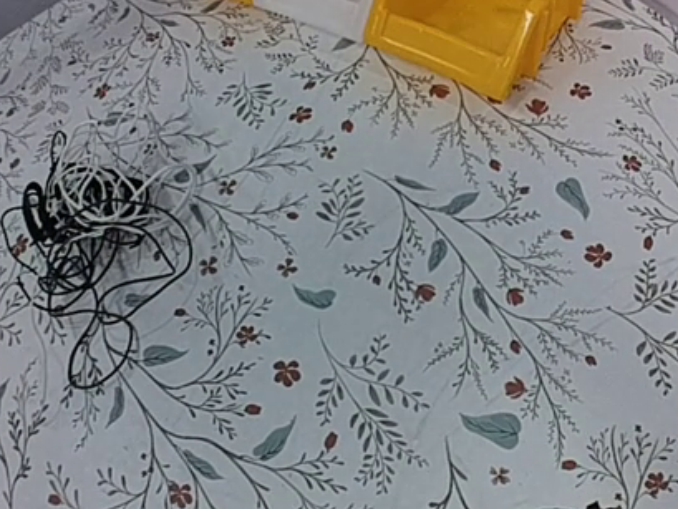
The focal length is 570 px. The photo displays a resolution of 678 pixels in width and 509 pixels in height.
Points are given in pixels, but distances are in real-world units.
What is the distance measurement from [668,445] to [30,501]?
15.26 inches

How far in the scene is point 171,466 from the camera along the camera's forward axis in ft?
1.002

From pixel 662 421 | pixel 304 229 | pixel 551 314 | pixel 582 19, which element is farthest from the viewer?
pixel 582 19

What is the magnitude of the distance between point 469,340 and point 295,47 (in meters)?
0.292

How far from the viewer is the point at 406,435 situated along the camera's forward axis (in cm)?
29.2

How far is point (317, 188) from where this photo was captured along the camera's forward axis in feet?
1.253

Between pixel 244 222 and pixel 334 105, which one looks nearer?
pixel 244 222

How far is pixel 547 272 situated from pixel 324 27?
0.849 ft

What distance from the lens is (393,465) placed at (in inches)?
11.25

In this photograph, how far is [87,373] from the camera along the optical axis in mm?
344

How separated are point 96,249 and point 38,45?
1.077 feet

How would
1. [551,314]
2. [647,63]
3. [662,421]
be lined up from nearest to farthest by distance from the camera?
[662,421] < [551,314] < [647,63]

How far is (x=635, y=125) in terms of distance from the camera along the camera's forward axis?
0.364m

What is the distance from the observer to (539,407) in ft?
0.936

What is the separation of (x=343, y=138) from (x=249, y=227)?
0.308 feet

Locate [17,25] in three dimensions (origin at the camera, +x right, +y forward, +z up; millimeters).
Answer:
(-441, 639, 303)

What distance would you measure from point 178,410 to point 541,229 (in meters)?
0.249

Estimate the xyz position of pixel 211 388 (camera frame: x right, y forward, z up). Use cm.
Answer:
(-7.7, 32.5, -7.9)

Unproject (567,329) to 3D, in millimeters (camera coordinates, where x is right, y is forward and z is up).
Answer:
(131, 304, -43)

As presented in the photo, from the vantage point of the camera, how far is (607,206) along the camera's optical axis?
33.7 cm

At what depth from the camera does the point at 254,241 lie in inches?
14.54

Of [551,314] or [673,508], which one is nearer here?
[673,508]
